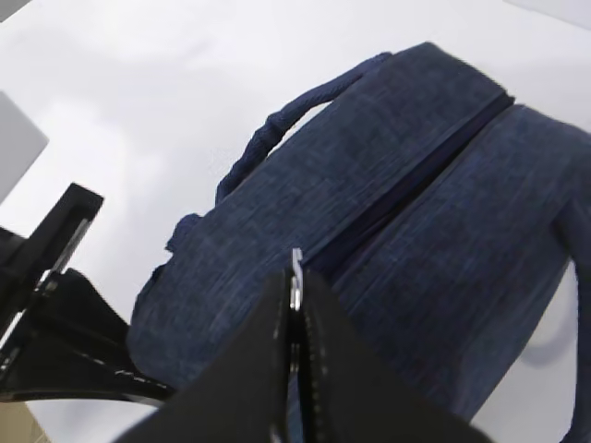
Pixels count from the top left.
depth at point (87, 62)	0.547 metres
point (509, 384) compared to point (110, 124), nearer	Point (509, 384)
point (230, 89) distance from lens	0.485 metres
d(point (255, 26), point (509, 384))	0.435 metres
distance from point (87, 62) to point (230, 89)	0.196 metres
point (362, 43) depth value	0.484 metres
